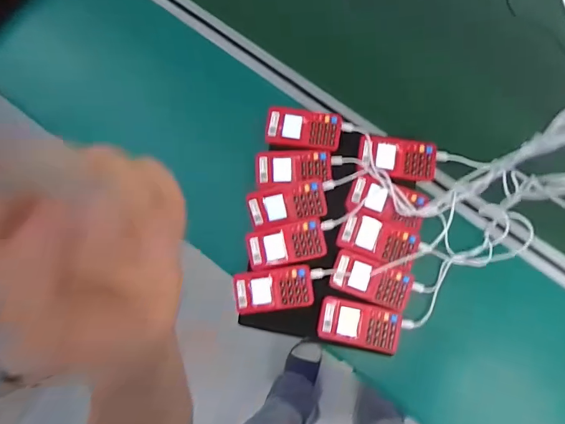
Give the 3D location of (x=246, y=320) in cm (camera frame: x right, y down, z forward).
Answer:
(-5.6, 17.1, 64.8)

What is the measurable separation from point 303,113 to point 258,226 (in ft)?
0.668

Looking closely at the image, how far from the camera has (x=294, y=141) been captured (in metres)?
0.673

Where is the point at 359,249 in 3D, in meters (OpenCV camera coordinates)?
(0.119, 0.058, 0.633)

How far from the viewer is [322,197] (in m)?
0.645

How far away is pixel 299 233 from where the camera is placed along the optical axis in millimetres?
637

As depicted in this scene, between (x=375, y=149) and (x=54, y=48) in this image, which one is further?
(x=54, y=48)

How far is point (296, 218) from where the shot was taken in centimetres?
64.6

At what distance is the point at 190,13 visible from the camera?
2.325 ft

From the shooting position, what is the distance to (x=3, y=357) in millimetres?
825

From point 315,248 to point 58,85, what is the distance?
56.6 cm

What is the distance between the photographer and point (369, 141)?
2.157 feet

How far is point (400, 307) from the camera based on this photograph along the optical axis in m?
0.621

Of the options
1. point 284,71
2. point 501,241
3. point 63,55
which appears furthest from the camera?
point 63,55

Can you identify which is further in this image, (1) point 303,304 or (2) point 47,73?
(2) point 47,73

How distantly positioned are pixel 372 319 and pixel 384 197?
0.189 meters

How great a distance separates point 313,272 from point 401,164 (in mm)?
222

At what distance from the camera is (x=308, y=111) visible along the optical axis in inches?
26.55

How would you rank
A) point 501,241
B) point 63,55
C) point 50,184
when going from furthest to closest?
point 63,55, point 501,241, point 50,184

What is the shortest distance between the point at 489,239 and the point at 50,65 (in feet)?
2.655

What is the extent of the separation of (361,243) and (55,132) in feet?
1.954

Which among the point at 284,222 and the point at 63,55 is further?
the point at 63,55

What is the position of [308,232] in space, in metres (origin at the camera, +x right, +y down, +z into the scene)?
(0.041, 0.032, 0.638)
